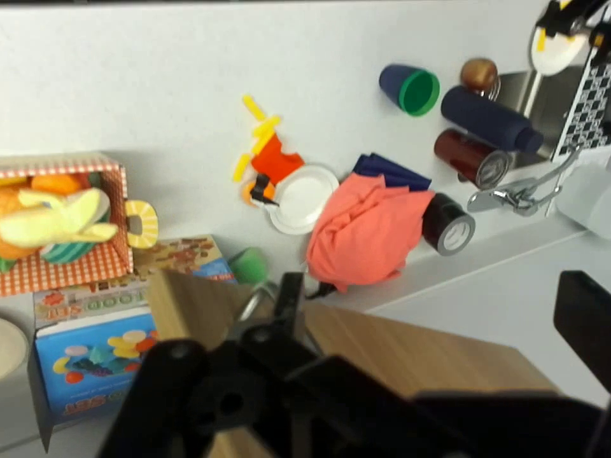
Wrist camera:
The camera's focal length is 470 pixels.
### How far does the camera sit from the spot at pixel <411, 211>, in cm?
Roughly 103.6 cm.

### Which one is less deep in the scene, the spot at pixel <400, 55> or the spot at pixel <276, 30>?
The spot at pixel <276, 30>.

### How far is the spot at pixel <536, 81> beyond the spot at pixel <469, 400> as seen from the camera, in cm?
Roughly 95.4 cm.

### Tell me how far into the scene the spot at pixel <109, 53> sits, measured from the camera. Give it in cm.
Roughly 63.9 cm.

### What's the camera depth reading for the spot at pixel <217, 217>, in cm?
Roughly 85.9 cm.

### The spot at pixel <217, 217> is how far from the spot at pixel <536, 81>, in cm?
Roughly 78.5 cm.

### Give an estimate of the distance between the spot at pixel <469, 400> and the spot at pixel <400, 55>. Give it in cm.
Roughly 83.8 cm.

